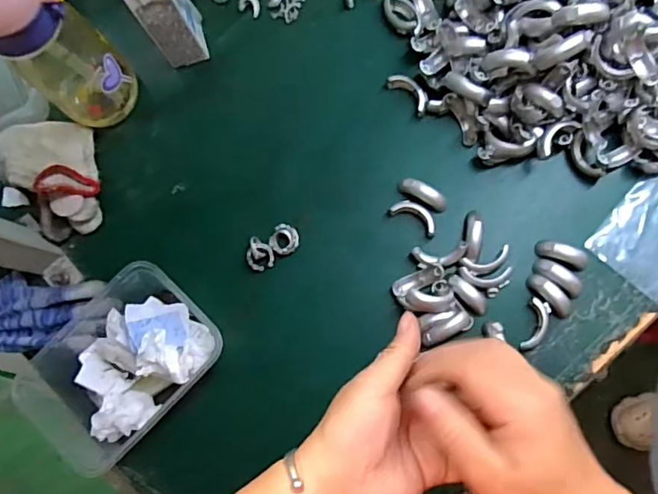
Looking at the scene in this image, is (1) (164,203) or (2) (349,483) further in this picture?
(1) (164,203)

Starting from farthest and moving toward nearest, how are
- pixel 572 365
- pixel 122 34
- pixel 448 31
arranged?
pixel 122 34
pixel 448 31
pixel 572 365

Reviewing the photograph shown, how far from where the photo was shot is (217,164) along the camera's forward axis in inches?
22.07

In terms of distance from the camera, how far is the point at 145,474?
0.502m

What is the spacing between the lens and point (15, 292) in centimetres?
52.4

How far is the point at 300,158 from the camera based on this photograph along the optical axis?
55.4 centimetres

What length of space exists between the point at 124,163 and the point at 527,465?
1.568 feet

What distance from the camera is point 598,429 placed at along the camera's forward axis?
1.078 m

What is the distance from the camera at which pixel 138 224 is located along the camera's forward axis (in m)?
0.547

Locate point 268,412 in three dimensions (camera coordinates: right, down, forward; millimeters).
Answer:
(-59, 165, 518)

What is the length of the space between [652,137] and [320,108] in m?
0.319

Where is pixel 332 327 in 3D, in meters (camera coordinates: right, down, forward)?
(0.004, 0.081, 0.516)

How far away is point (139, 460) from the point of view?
0.505 metres

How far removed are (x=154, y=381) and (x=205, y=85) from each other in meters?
0.303

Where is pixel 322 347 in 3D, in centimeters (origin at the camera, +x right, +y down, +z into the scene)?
(-0.5, 10.0, 51.7)

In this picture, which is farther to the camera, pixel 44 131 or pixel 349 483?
pixel 44 131

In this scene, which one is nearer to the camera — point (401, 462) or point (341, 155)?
point (401, 462)

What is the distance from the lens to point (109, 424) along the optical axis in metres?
0.471

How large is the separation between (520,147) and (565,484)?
336 millimetres

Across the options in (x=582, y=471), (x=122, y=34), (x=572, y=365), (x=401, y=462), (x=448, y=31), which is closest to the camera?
(x=582, y=471)

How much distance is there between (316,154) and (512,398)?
0.357 metres

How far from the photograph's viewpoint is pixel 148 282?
1.626 ft
